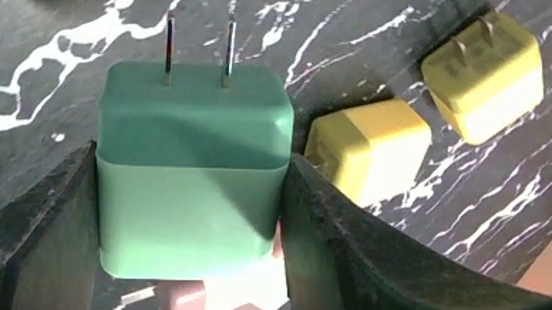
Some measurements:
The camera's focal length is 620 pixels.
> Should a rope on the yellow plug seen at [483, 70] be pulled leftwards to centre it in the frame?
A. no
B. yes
B
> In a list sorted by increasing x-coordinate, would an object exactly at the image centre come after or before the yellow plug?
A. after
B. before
B
